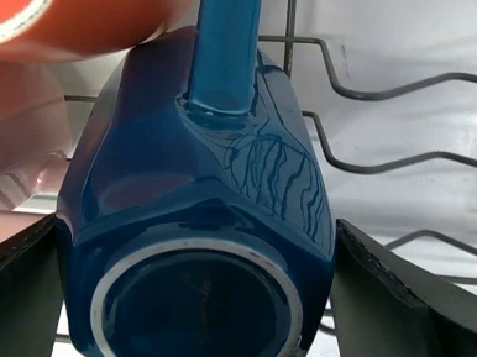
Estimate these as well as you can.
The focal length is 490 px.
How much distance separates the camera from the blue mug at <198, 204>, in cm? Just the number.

9.7

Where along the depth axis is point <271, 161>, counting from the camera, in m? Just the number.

0.112

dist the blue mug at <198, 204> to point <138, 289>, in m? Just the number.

0.023

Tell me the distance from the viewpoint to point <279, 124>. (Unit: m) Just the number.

0.124

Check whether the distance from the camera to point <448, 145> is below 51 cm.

Yep.

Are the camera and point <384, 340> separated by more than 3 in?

Yep.

